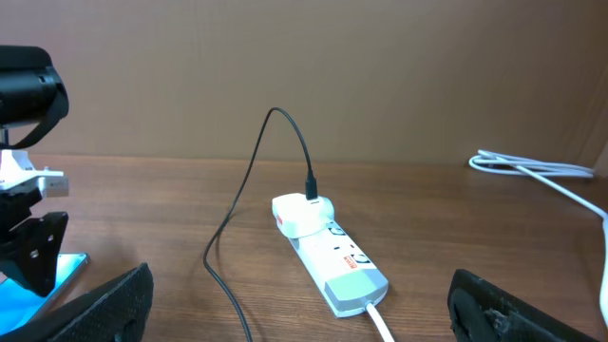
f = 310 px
Query: If this photo were turned upside down, would the white adaptor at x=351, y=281 show up to the left or right of the phone?
Result: Left.
Query: Reading across the image the way English is read, which one comes later, the phone or the white adaptor?
Result: The white adaptor.
